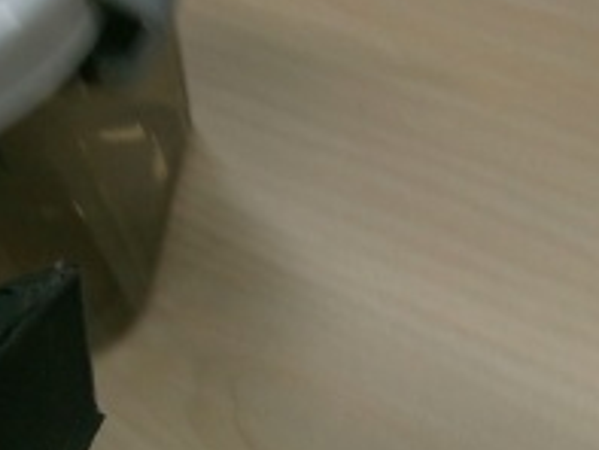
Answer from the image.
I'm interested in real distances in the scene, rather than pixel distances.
distance between the spot at (263, 308) and the spot at (427, 132)	9.7 centimetres
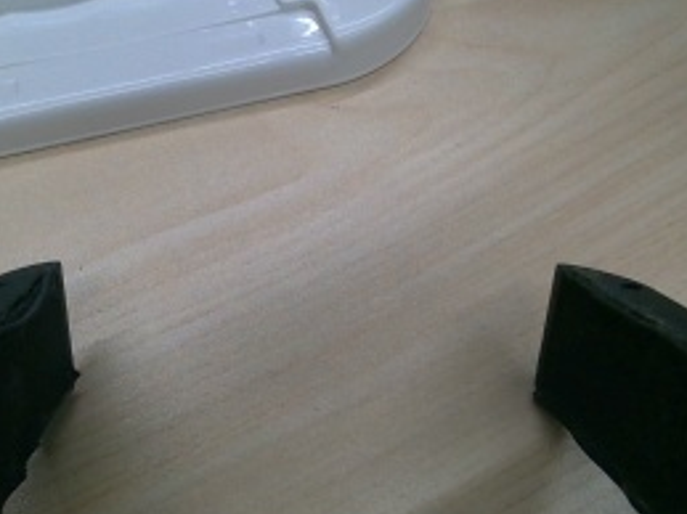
distance between the spot at (340, 279) and the spot at (155, 154)	4.9 centimetres
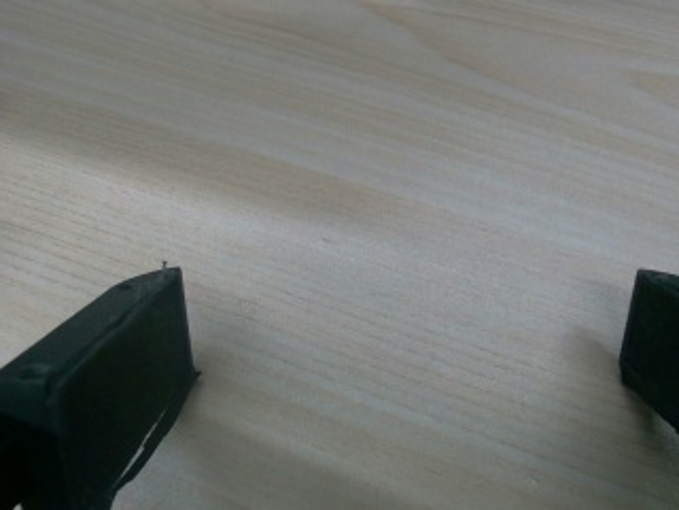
distance between the spot at (39, 124) and the spot at (189, 77)	4.4 centimetres
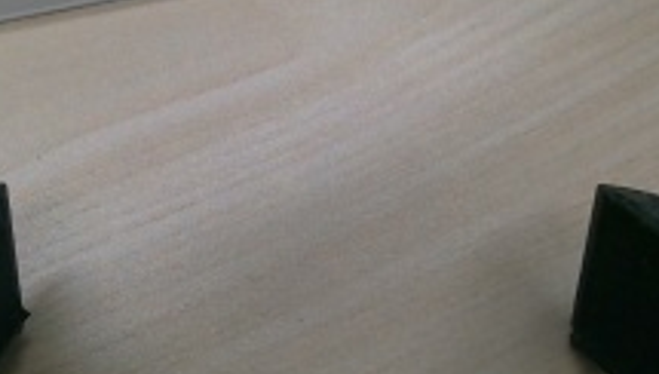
distance between the spot at (596, 243) and the spot at (72, 4)	10.0 centimetres
